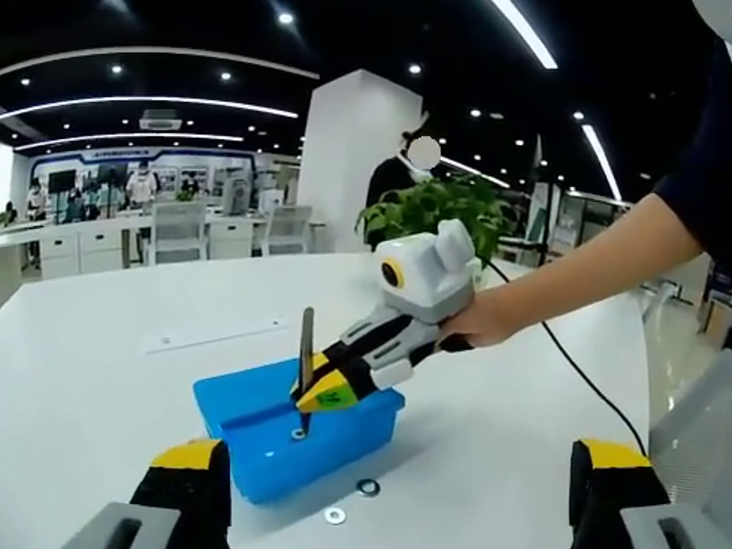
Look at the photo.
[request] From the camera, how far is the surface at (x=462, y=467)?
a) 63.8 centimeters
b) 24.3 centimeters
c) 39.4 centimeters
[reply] b) 24.3 centimeters
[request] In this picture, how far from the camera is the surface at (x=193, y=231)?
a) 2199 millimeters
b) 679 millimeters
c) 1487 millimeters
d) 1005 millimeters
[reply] a) 2199 millimeters
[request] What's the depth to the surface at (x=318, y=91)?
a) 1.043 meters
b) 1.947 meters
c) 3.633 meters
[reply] c) 3.633 meters
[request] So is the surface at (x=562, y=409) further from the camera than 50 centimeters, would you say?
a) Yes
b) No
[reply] b) No
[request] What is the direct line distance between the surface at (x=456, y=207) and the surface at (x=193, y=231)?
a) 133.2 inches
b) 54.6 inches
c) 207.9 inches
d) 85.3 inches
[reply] d) 85.3 inches
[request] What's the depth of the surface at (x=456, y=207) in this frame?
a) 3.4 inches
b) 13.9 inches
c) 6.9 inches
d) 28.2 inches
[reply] d) 28.2 inches
